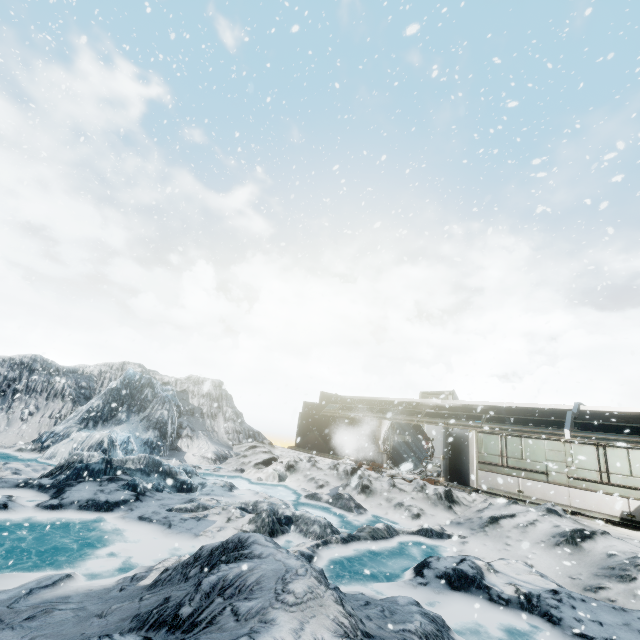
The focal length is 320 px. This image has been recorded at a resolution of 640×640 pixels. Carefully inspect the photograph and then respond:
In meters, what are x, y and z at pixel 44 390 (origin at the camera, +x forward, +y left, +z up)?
(20.92, 18.01, -4.61)

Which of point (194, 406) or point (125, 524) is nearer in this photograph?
point (125, 524)

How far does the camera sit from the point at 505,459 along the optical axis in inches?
594

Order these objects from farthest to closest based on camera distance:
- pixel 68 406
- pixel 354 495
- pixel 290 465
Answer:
1. pixel 68 406
2. pixel 290 465
3. pixel 354 495

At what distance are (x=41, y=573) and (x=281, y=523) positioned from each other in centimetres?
580

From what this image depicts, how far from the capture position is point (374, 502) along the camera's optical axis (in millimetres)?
13906

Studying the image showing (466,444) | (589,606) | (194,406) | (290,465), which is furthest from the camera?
(194,406)

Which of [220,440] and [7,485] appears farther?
[220,440]

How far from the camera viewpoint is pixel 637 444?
12.4 metres

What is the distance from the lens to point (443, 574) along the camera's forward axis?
7570 millimetres

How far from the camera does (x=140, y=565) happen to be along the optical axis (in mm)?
6871

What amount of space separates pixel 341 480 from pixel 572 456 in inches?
403

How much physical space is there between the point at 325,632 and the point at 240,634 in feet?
2.64

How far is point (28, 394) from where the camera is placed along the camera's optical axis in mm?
20156

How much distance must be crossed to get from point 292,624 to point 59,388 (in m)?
25.2

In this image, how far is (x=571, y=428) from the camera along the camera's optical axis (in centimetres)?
1423

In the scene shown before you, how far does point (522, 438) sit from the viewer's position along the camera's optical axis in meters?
14.8

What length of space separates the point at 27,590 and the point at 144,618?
10.8 ft

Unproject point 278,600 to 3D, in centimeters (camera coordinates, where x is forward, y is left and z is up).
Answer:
(339, 44, -297)

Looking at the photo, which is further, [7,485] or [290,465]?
[290,465]

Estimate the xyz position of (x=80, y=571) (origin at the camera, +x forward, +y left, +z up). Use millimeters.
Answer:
(6336, 4742, -4980)

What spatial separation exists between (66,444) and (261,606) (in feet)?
55.8

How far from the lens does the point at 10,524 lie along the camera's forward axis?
26.6 ft
